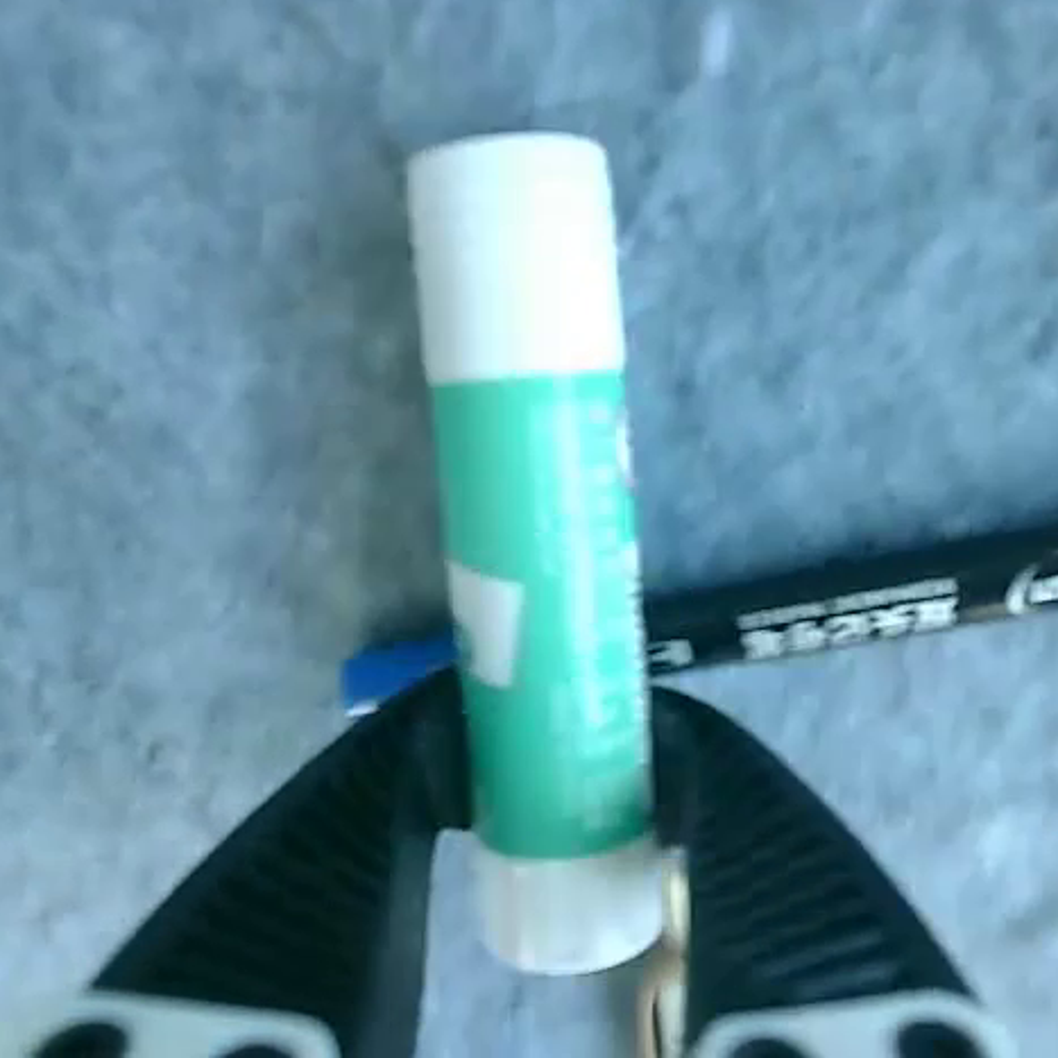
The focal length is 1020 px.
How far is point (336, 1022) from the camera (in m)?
0.08
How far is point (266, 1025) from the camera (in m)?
0.07
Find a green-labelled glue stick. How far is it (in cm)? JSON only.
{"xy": [513, 225], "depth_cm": 9.2}
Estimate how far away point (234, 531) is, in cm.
12.3
